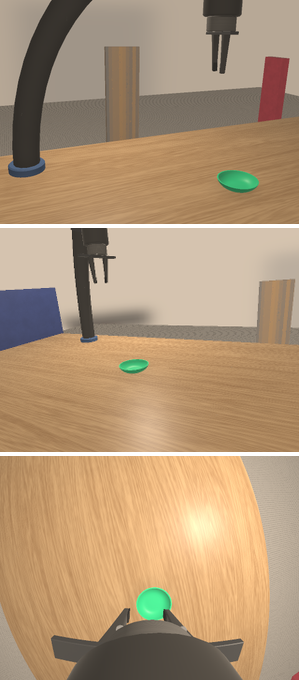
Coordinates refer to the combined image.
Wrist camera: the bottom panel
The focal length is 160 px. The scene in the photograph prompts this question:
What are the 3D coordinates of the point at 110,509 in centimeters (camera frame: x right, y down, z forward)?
(-10.5, -16.0, 41.9)

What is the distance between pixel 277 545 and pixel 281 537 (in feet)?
0.406

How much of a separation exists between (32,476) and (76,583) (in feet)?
1.335

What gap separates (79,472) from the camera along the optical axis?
40.1cm

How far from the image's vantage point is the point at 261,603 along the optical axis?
1.536 feet

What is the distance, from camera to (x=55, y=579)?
0.435 m

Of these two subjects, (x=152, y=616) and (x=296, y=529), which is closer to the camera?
(x=152, y=616)

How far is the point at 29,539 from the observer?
418mm

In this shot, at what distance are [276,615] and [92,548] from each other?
1865 millimetres

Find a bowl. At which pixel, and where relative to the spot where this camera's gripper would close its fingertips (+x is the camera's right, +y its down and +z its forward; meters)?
(153, 603), offset (0.014, 0.054, 0.284)

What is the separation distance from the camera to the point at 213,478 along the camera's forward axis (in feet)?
1.368

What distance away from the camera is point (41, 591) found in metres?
0.438

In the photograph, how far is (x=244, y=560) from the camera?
44.8cm

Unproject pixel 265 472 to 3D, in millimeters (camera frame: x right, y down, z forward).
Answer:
(1195, -958, 1169)

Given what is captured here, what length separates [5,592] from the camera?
434 mm

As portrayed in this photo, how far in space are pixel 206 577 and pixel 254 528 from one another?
23.5 cm

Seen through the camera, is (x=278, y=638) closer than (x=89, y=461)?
No
